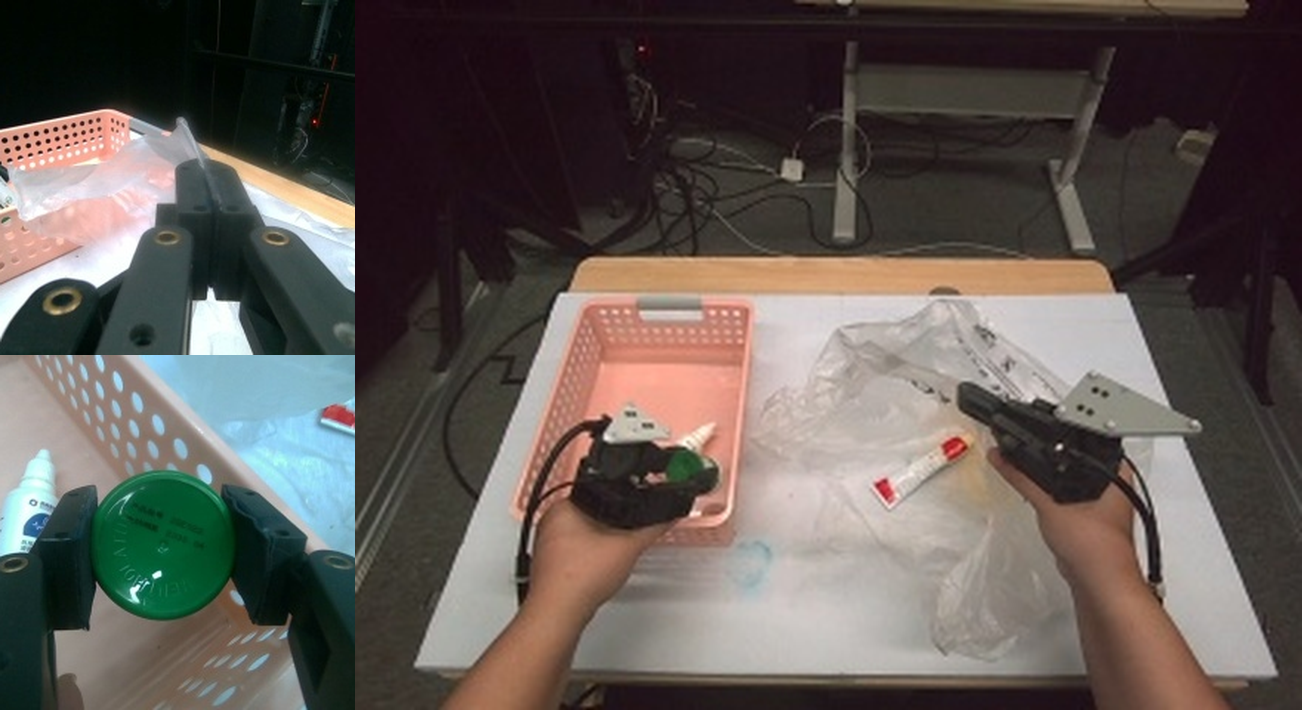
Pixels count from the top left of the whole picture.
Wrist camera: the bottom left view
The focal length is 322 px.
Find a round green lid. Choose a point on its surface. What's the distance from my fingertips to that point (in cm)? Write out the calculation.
Where the fingertips would meet: pixel (156, 518), depth ≈ 10.8 cm
Round green lid: pixel (164, 546), depth ≈ 8.0 cm
Ahead = object depth − fingertip depth = 8.0 − 10.8 = -2.8 cm
Right of the fingertips ≈ 0.1 cm
Down from the fingertips ≈ 0.8 cm
Distance = √(ahead² + right² + down²) = √((-2.8)² + 0.1² + 0.8²) = 2.9 cm
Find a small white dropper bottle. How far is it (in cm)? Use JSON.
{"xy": [28, 512], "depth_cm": 15.6}
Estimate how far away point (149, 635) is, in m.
0.165
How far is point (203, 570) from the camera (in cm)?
8.0
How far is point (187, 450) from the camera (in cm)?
12.8
